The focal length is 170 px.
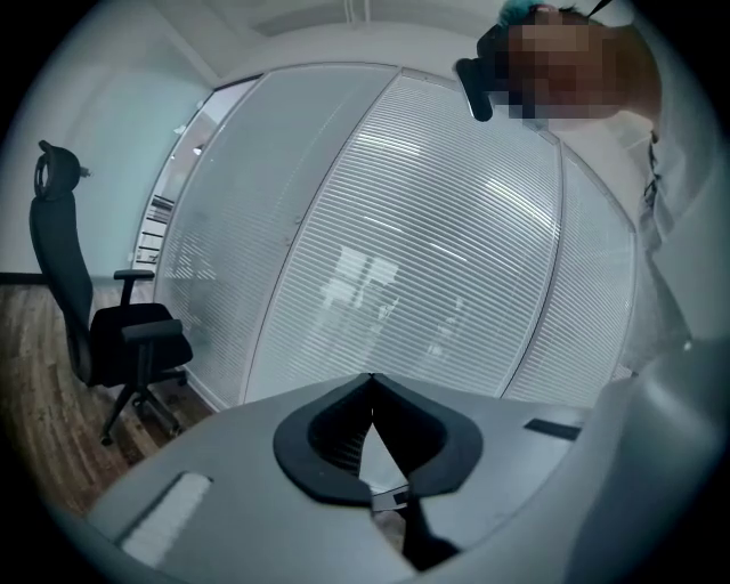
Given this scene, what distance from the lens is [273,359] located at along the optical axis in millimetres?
696

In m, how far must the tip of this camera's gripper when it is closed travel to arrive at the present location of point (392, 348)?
0.564

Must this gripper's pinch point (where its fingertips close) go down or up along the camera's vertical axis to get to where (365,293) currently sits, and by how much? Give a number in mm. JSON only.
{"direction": "up", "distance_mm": 47}

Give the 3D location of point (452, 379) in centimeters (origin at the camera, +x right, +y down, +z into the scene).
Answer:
(34.8, 35.7, 61.4)

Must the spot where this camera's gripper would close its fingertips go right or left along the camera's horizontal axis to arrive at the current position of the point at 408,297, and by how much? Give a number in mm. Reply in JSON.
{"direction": "right", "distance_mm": 150}

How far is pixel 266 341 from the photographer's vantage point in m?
0.698

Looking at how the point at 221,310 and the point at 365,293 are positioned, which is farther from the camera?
the point at 221,310

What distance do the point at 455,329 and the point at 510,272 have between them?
336 millimetres

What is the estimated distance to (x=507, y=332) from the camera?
58.7cm

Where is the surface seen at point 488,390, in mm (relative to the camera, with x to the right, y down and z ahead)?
(530, 431, 594)

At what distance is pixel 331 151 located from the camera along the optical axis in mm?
649

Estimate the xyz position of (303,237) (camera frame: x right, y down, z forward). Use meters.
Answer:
(-0.261, -0.226, 0.674)

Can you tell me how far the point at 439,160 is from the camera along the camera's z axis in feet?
1.989

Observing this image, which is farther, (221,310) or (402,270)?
(221,310)

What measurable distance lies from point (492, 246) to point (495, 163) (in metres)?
0.430

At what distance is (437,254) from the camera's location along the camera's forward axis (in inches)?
24.29

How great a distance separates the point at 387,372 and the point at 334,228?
24.11 inches

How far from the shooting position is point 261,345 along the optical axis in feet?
2.281

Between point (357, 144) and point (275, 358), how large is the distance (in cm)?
104.7

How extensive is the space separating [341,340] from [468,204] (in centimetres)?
75.7

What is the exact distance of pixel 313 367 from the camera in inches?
26.76

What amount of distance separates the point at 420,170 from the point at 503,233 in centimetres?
43.7

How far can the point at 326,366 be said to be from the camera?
0.673m

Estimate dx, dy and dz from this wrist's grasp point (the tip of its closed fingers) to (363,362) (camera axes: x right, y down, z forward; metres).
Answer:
(-0.022, 0.227, 0.544)
